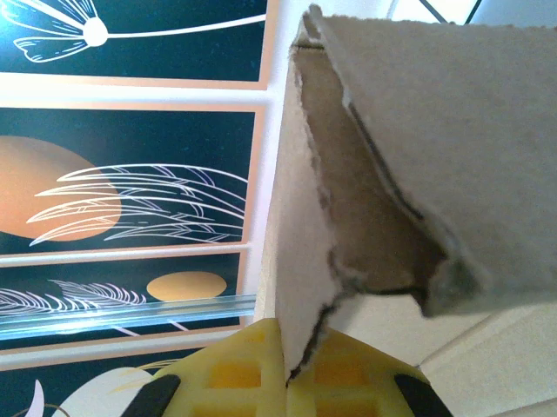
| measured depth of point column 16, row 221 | 20.7 in |
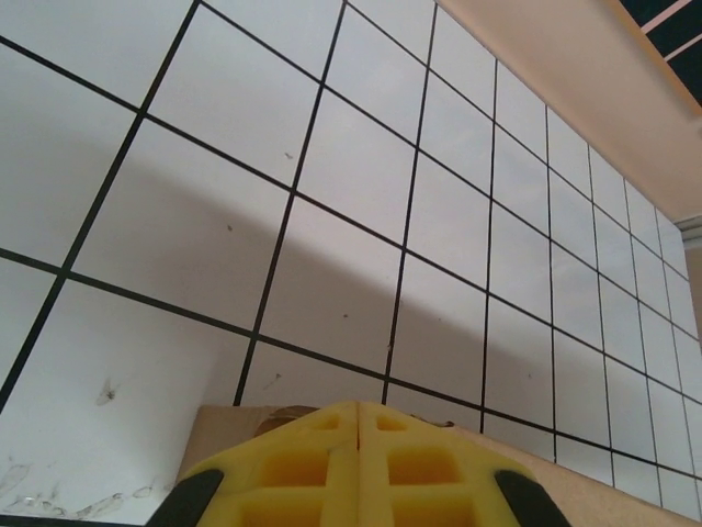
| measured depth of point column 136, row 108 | 9.5 in |
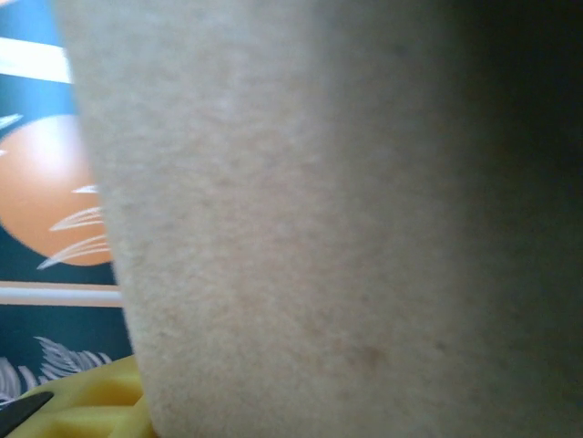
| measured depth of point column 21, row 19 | 17.2 in |
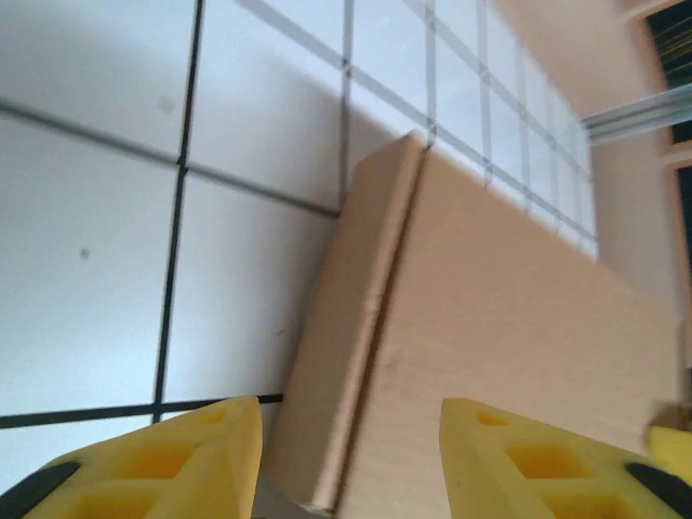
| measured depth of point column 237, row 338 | 7.6 in |
